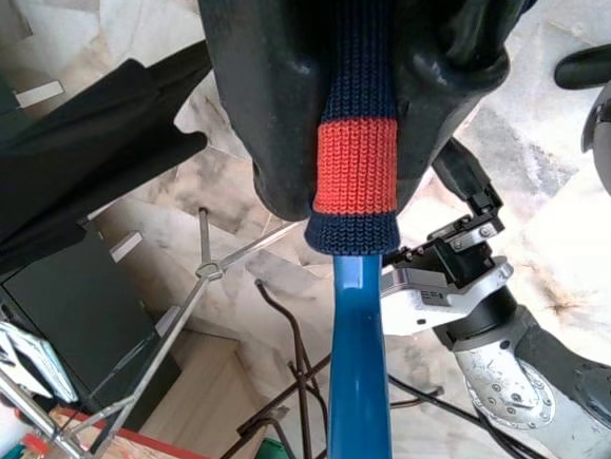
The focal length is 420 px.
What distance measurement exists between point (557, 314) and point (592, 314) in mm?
72

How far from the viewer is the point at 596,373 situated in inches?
9.79

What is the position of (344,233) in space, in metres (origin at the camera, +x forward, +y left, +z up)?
(0.065, -0.006, -0.001)

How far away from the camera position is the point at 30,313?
3.615 feet

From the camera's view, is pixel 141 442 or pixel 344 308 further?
pixel 141 442

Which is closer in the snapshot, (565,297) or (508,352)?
(508,352)

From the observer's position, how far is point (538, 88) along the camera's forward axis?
0.80 meters

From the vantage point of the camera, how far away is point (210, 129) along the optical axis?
1132mm

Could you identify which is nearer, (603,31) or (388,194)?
(388,194)

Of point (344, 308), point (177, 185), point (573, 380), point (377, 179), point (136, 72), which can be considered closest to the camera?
point (377, 179)

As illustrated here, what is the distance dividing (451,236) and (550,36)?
0.67 metres

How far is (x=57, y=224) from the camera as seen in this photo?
728 millimetres

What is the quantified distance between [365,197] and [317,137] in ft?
0.04

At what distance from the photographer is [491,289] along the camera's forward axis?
26.1 cm

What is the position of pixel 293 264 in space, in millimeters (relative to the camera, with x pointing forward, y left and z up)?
(1316, 38, -110)

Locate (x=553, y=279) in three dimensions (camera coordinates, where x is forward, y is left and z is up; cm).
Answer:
(98.2, -58.2, -11.7)

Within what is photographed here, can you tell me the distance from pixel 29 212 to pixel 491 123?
0.86 meters

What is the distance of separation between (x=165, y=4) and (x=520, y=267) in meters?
1.04

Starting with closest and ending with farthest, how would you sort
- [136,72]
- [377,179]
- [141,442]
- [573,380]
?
1. [377,179]
2. [573,380]
3. [136,72]
4. [141,442]

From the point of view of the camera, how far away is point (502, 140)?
86.9 centimetres

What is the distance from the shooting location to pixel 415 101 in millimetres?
62

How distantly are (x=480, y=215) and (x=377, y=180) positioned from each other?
0.745 feet

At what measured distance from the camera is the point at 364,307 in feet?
0.27
